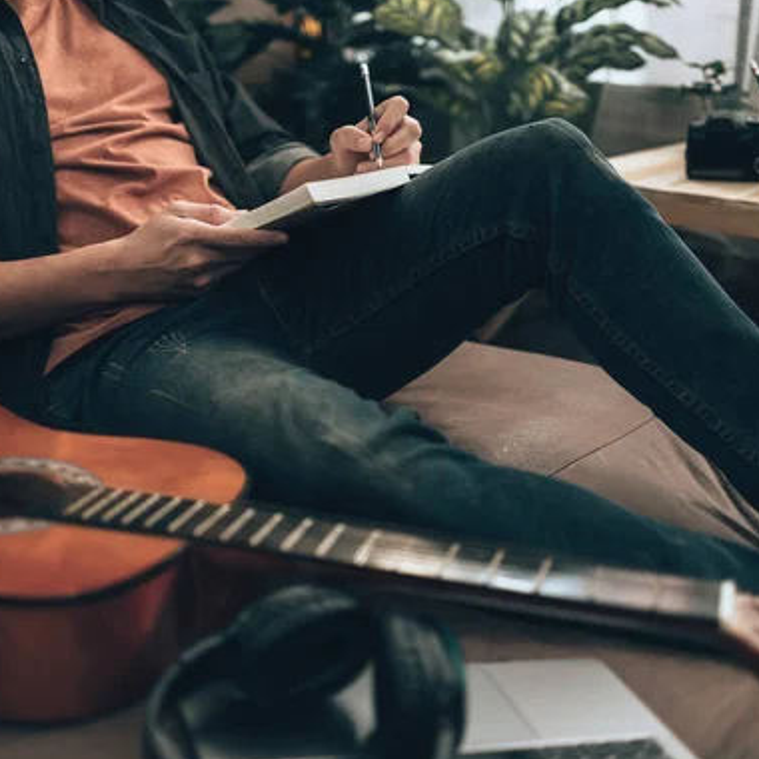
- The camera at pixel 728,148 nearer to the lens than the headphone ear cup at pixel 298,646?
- No.
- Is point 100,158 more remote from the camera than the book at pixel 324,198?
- Yes.
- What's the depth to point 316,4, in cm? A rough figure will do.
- Around 256 cm.
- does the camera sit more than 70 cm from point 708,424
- Yes.
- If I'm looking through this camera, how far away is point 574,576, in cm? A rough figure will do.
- Around 117 cm.
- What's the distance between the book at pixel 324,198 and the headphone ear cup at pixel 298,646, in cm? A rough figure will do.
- Around 42 cm.
